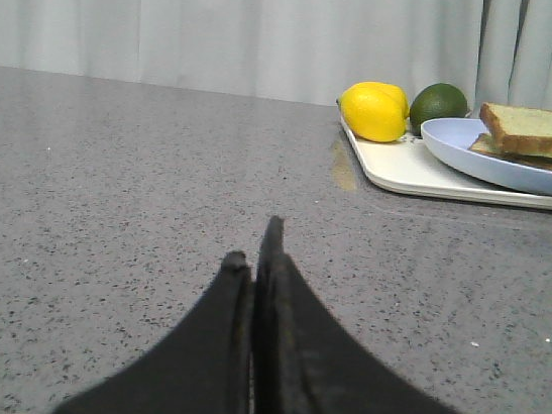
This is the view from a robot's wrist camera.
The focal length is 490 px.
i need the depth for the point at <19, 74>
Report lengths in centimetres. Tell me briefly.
In this image, the depth of the point at <19, 74> is roughly 73.2 centimetres.
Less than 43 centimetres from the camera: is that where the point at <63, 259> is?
yes
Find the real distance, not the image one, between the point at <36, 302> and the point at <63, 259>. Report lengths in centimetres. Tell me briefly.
The 3D distance between the point at <36, 302> and the point at <63, 259> comes to 4.3 centimetres.
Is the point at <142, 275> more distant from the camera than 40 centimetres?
no
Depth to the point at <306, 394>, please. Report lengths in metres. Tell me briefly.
The distance between the lens and the point at <306, 394> is 0.064 metres.
